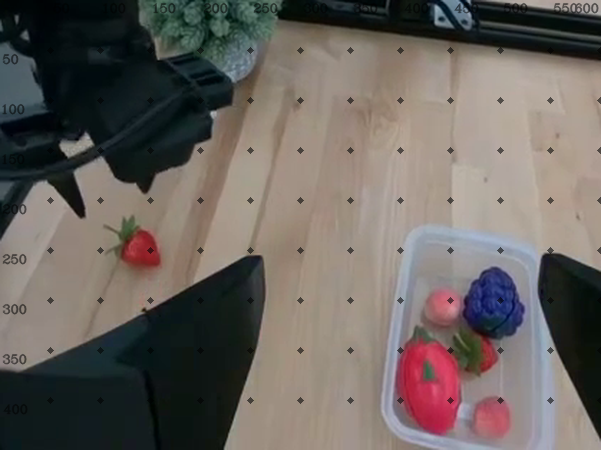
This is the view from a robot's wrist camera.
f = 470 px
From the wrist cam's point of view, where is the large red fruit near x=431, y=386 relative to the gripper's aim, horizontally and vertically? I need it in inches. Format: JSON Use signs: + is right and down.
{"right_in": 1.7, "down_in": 7.5}
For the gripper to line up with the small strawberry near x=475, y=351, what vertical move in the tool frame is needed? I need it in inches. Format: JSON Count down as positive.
{"down_in": 7.3}
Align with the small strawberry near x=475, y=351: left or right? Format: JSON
{"answer": "right"}
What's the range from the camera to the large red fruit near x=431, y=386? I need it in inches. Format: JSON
{"answer_in": 13.1}
